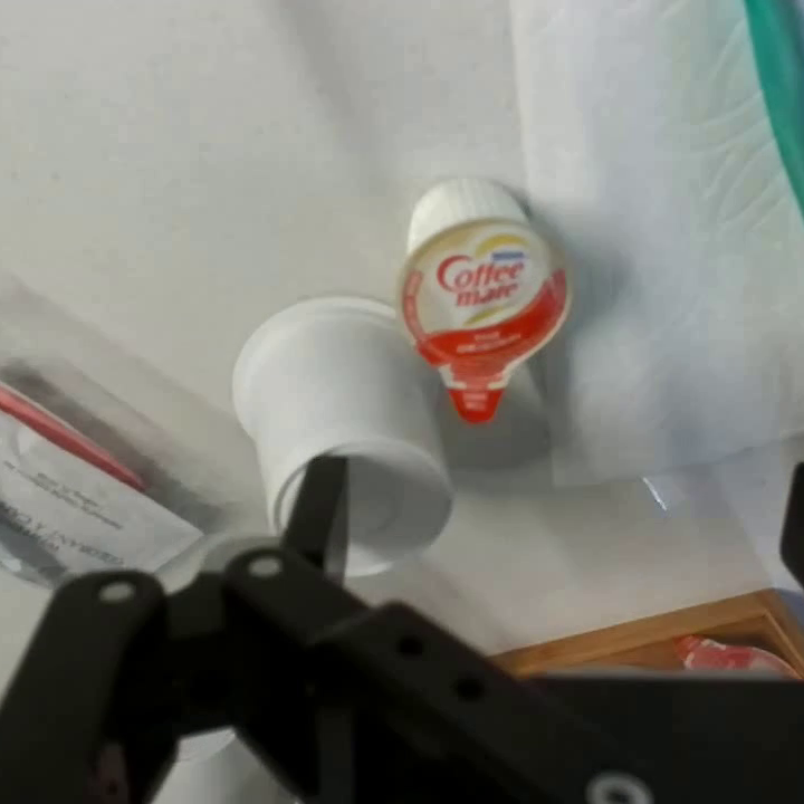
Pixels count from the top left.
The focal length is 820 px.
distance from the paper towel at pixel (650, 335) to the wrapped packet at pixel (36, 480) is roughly 151 millimetres
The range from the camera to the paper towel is 204 millimetres.
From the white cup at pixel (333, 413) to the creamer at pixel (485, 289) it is 38 millimetres.
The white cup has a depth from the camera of 158 millimetres.
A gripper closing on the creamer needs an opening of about 33 millimetres.
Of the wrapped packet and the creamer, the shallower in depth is the creamer.
